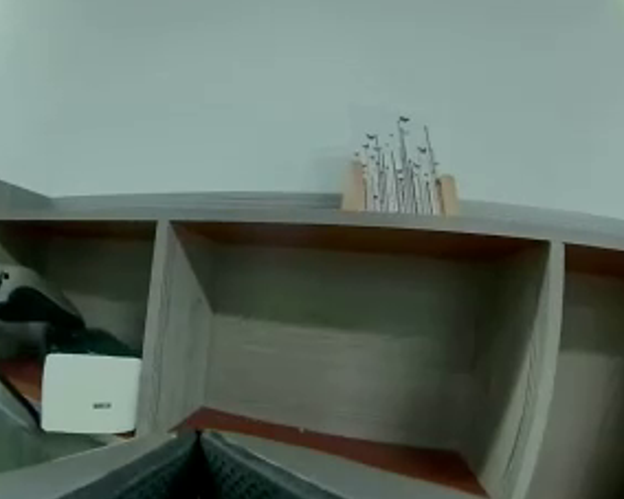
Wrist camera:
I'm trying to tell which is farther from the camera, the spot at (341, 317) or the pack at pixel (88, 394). The spot at (341, 317).
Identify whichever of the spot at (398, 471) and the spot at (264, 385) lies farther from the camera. The spot at (264, 385).
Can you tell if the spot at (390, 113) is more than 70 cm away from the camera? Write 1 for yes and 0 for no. 0
